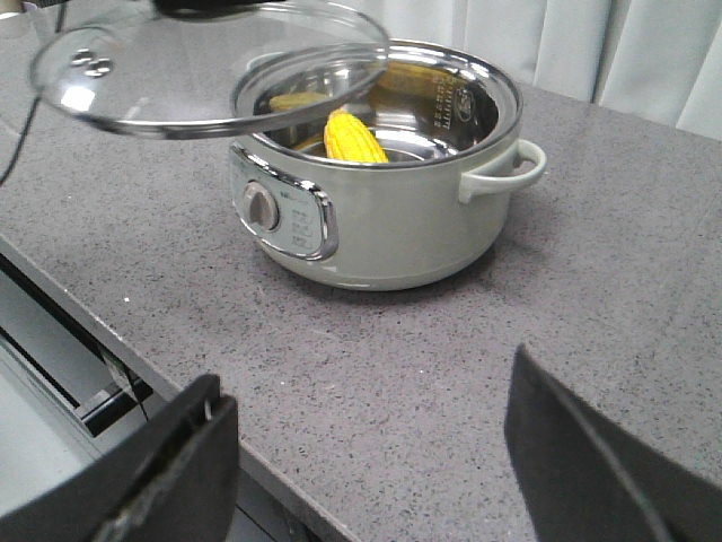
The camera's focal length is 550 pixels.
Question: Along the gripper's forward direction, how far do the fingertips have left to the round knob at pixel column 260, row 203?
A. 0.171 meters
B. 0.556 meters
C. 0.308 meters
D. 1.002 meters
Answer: C

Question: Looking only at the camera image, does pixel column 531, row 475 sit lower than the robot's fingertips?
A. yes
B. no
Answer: A

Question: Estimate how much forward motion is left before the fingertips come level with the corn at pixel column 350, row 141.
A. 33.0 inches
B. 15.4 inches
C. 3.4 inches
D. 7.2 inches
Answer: B

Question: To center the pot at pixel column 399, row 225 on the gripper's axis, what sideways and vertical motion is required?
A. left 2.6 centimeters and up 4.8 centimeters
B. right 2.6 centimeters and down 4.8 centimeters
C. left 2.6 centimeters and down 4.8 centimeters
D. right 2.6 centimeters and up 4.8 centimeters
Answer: B

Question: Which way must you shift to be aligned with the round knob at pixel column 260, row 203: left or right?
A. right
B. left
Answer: B

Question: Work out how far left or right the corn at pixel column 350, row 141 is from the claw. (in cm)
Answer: Left 1.2 centimeters.

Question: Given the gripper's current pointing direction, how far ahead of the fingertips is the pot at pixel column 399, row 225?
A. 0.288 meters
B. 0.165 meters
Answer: A

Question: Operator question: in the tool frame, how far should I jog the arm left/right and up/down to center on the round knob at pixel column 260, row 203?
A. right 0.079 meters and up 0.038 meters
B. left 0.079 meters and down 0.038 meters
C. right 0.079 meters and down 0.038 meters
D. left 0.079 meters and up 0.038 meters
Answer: B

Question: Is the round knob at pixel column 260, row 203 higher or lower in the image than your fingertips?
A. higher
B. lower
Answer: A

